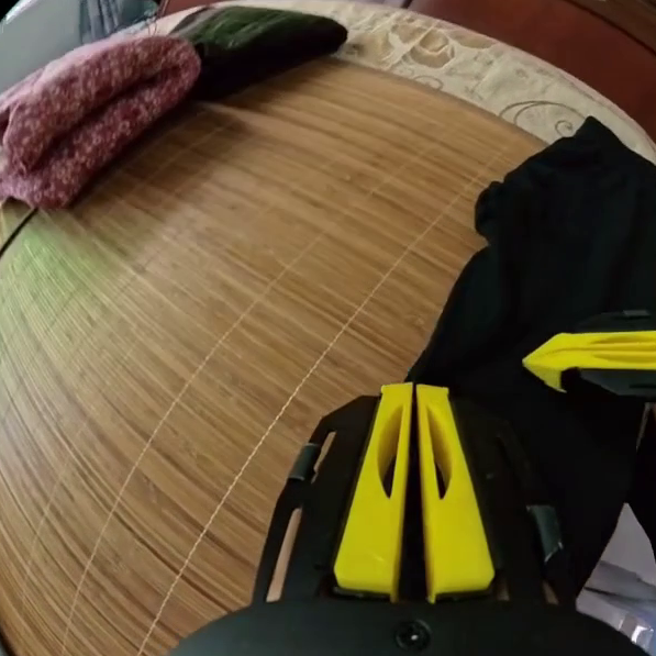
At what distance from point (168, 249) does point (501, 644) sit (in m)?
0.340

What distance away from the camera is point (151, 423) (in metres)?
0.213

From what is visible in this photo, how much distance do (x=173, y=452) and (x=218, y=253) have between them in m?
0.168

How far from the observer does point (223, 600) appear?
0.155 meters

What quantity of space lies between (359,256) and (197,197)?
0.192 m

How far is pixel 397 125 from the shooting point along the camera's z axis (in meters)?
0.375

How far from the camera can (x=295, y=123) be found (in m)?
0.378

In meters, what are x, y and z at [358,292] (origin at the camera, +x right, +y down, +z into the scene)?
(0.024, -0.029, 0.252)

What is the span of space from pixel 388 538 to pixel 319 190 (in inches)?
12.39

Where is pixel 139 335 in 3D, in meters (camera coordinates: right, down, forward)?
(-0.161, -0.001, 0.246)

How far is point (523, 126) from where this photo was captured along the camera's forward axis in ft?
1.296

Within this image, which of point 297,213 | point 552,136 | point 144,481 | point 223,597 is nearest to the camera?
point 223,597

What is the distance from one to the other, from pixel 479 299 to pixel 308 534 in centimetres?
21.5

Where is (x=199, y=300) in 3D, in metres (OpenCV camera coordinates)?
(-0.107, -0.025, 0.257)

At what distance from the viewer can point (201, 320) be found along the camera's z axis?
24.8 cm

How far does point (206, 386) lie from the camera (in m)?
0.223

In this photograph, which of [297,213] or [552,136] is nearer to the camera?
[297,213]

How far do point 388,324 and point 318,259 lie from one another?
84 millimetres

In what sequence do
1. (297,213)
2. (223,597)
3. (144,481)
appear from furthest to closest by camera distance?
(297,213) → (144,481) → (223,597)

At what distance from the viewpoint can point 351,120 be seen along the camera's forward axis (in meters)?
0.380

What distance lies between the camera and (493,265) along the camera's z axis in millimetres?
236

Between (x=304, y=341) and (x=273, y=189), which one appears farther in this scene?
(x=273, y=189)

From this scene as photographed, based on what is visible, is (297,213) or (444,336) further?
(297,213)
